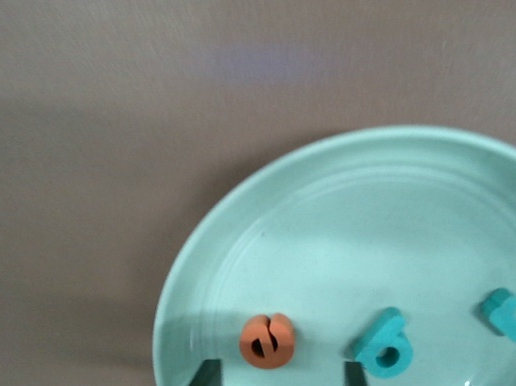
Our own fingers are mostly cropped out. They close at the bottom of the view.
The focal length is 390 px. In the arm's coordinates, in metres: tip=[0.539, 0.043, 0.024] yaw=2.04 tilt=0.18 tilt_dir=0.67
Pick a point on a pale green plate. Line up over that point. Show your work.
Pale green plate: at (415, 219)
Where the gripper would land: (284, 360)
Error right in the image ~ 0.058 m
Error up in the image ~ 0.065 m
Image right, in the arm's axes = (cos(yaw), sin(yaw)) = (cos(2.04), sin(2.04)) = (-0.452, 0.892)
Image up, in the arm's axes = (-sin(yaw), cos(yaw)) = (-0.892, -0.452)
Move = error right * image right + error up * image up = 0.058 * (-0.452, 0.892) + 0.065 * (-0.892, -0.452) = (-0.084, 0.022) m
New position = tip + move = (0.539, 0.043) + (-0.084, 0.022) = (0.455, 0.065) m
Length of the move = sqrt((-0.084)**2 + 0.022**2) = 0.087 m
Already lined up (within 0.02 m)? 0.087 >= 0.02, so no
